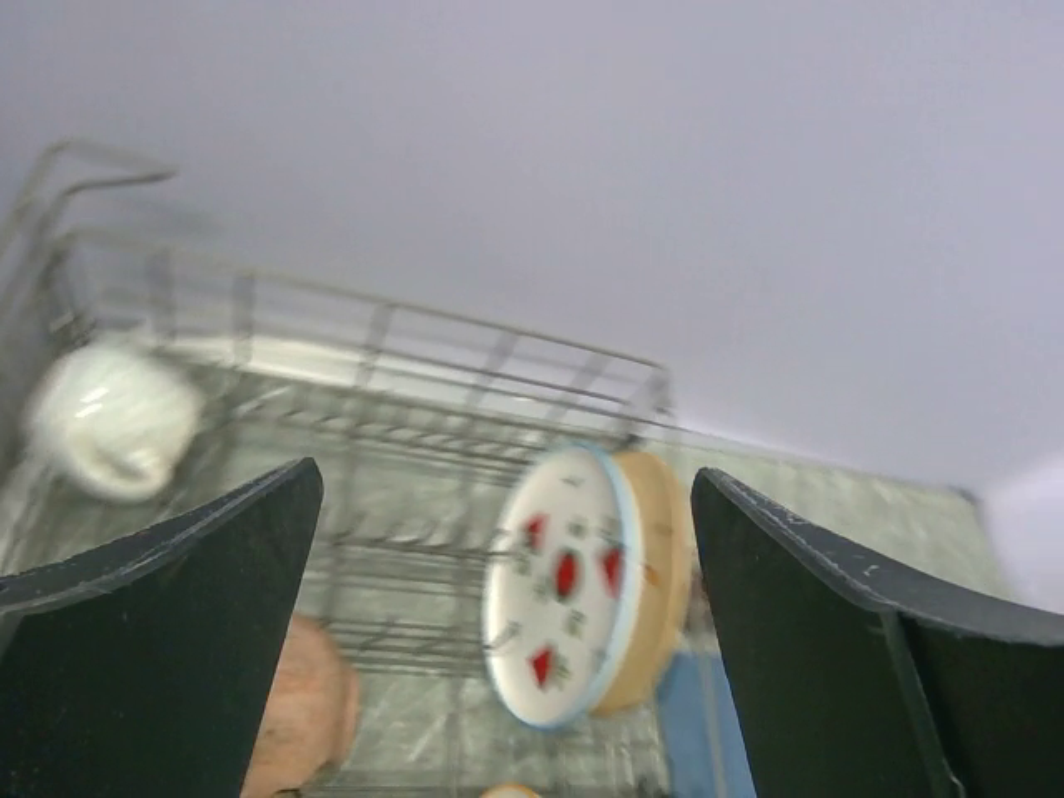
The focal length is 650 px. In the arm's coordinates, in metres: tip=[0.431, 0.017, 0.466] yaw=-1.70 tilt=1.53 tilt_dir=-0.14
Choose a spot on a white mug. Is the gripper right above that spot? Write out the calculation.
White mug: at (112, 416)
Where the gripper would land: (332, 730)
Error right in the picture: about -0.181 m
Error up in the picture: about 0.171 m
Picture right, in the arm's axes = (cos(yaw), sin(yaw)) = (cos(-1.70), sin(-1.70)) = (-0.129, -0.992)
Picture up, in the arm's axes = (-sin(yaw), cos(yaw)) = (0.992, -0.129)
Move = error right * picture right + error up * picture up = -0.181 * (-0.129, -0.992) + 0.171 * (0.992, -0.129) = (0.193, 0.157) m
Target = tip + move = (0.431, 0.017) + (0.193, 0.157) = (0.624, 0.174) m
Distance to move = sqrt(0.193^2 + 0.157^2) = 0.249 m
Lined up (within 0.02 m)? 0.249 >= 0.02, so no
